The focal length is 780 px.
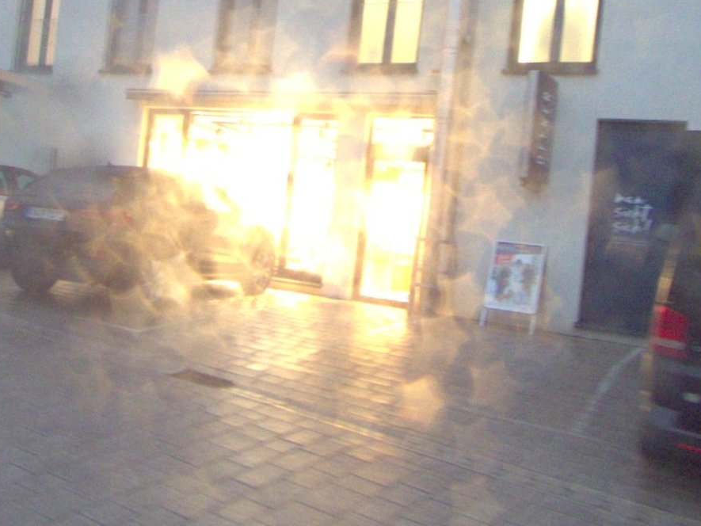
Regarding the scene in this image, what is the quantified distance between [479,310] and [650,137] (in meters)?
3.10

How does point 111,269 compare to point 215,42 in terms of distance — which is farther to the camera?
point 215,42

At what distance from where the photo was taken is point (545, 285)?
34.1 ft

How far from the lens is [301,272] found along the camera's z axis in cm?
1253

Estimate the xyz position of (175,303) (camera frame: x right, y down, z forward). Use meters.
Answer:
(-2.10, 0.46, 9.17)

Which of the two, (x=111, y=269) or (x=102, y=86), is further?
(x=102, y=86)

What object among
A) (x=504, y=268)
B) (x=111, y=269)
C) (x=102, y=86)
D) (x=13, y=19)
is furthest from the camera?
(x=13, y=19)

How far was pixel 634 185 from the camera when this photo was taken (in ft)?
34.5

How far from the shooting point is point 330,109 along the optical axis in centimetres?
1211

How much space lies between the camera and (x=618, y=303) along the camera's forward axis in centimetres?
1057

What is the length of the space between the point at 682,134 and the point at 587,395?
4.79 m

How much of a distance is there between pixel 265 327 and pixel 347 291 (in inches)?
149

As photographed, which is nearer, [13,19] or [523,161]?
[523,161]

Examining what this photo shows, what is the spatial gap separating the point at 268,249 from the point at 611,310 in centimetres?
463

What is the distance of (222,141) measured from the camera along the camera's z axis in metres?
13.2

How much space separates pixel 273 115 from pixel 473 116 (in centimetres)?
328

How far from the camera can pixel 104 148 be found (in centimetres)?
1406

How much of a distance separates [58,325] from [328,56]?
6.50 meters

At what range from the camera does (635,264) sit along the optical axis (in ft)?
34.5

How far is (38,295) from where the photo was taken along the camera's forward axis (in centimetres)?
799

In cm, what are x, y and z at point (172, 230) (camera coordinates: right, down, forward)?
(-197, -34, 845)

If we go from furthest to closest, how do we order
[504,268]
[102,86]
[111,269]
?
[102,86] → [504,268] → [111,269]

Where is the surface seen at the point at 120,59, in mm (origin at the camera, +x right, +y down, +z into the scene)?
(-4269, -3638, 14009)
